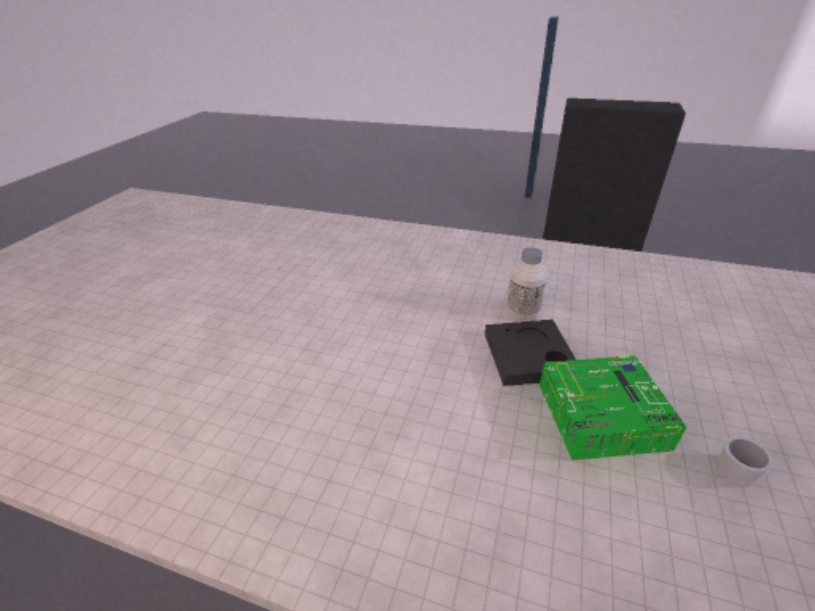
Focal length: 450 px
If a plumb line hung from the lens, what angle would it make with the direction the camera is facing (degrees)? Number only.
54
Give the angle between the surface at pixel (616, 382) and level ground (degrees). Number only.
0
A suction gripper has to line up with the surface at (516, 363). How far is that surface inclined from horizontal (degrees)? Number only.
0
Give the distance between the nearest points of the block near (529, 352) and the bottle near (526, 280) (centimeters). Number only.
2
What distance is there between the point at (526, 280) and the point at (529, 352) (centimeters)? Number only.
11
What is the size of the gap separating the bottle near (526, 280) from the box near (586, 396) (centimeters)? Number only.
14
